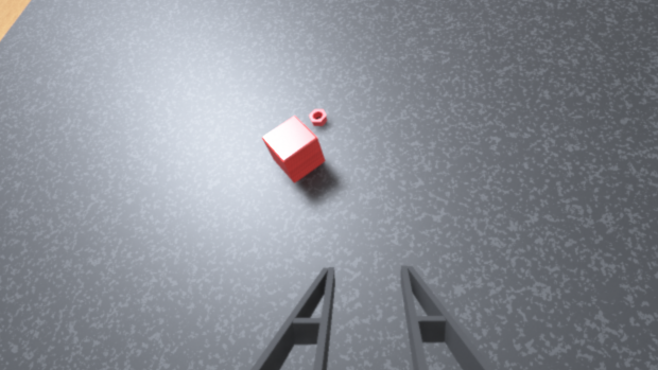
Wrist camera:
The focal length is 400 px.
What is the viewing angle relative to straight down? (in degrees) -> 34
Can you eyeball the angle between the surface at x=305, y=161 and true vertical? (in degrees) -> 0
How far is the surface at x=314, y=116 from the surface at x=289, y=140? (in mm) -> 42
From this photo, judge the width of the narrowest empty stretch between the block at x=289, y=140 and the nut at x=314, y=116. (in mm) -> 11
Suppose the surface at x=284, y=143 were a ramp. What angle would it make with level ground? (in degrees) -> 0
